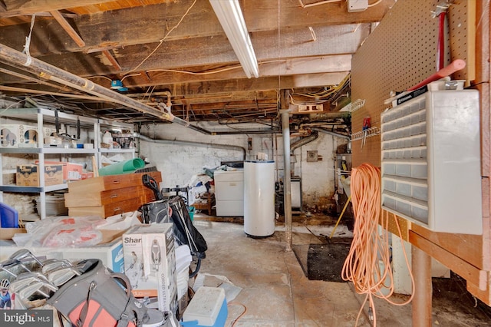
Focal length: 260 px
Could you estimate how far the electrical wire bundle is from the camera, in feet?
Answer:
4.7 feet.
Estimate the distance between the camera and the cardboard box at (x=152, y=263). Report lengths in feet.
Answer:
5.6 feet.
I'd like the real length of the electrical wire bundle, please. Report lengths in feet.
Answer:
2.8 feet.
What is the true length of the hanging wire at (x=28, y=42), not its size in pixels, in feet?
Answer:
0.9 feet.
